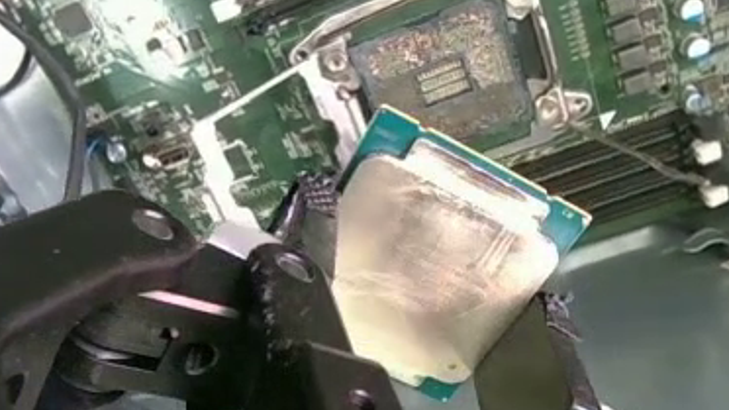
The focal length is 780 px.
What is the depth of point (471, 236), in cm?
14.2
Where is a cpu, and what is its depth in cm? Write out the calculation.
Location: (443, 250)
Endpoints: (335, 209), (519, 311)
Size in the image = √((519 - 335)² + (311 - 209)²) = 210 px
True size ≈ 4.1 cm
Distance from the camera = focal length · true size / size in the image = 780 · 4.1 / 210 = 15.2 cm
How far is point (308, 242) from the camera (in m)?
0.13
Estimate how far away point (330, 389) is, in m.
0.09
